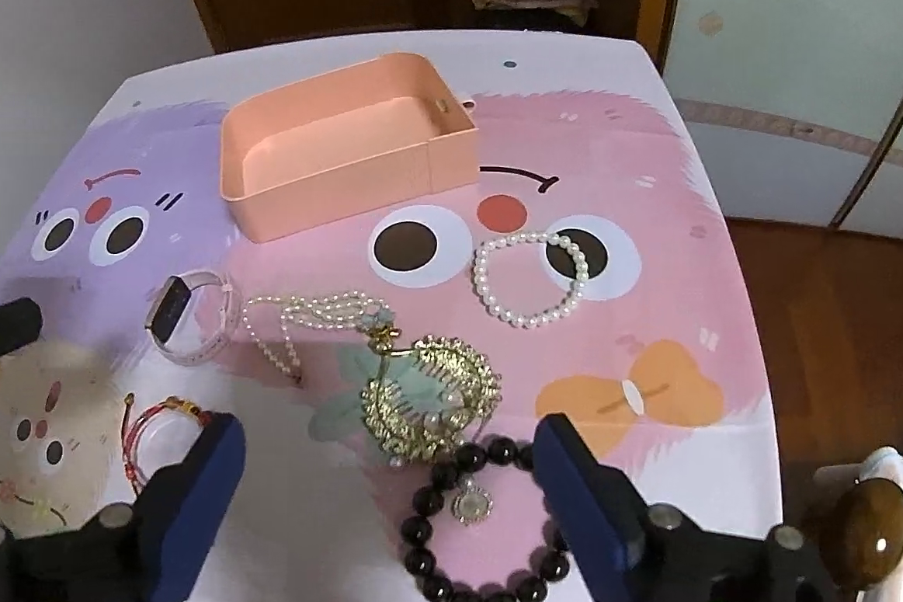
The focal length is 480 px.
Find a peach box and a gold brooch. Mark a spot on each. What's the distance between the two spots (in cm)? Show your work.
Peach box: pixel (372, 134), depth ≈ 37.7 cm
Gold brooch: pixel (411, 436), depth ≈ 23.5 cm
Offset in the image plane ≈ 20.5 cm
Depth offset = 37.7 - 23.5 = 14.2 cm
Total distance = √(offset in the image plane² + depth offset²) = √(20.5² + 14.2²) = 24.9 cm
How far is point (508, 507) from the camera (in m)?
0.210
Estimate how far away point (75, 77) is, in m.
0.903
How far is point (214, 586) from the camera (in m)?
0.204
